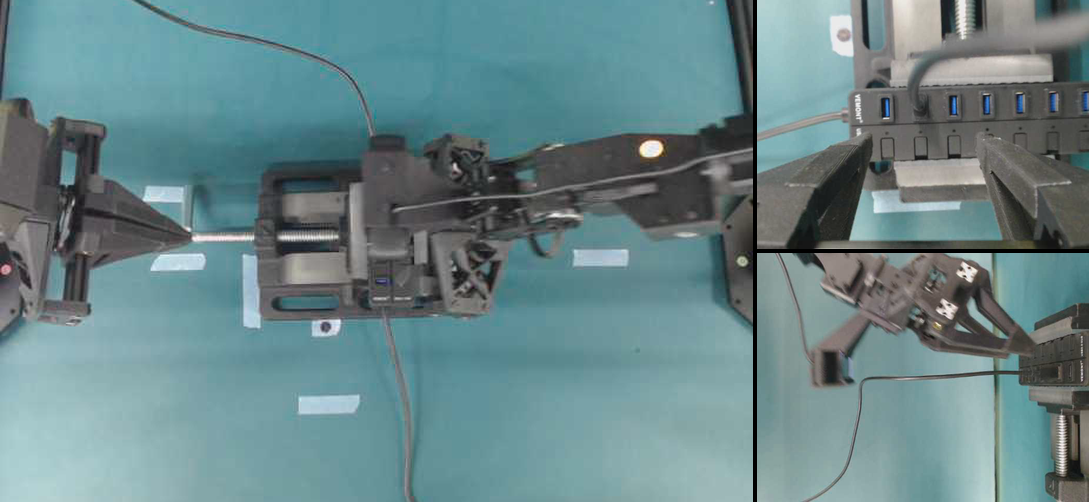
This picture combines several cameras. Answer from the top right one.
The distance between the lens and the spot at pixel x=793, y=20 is 0.259 meters.
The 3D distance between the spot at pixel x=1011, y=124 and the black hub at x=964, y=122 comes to 0.029 meters.
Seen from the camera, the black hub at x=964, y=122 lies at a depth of 0.210 meters.
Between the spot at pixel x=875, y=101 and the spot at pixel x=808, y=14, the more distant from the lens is the spot at pixel x=808, y=14.
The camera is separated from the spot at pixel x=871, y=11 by 0.261 meters.
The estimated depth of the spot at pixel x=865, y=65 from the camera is 0.252 meters.
